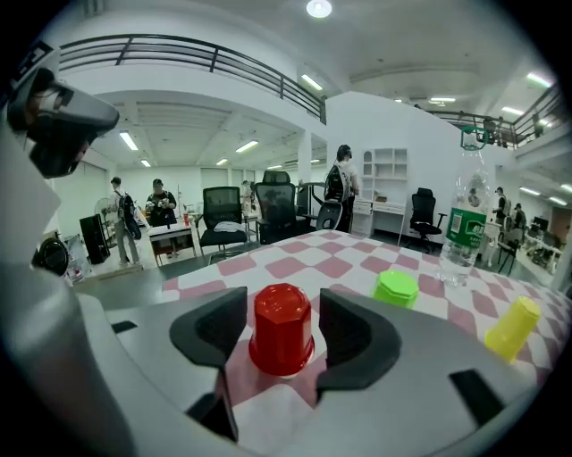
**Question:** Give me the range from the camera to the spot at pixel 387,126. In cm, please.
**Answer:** ~206.6cm

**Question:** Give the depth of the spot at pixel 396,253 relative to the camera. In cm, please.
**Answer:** ~33.9cm

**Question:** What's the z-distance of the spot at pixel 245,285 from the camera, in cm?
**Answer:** ~23.1cm

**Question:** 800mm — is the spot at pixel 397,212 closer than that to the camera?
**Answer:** No

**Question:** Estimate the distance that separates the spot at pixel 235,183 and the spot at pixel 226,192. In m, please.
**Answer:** ~4.299m

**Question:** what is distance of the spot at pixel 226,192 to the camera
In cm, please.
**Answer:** ~165.8cm

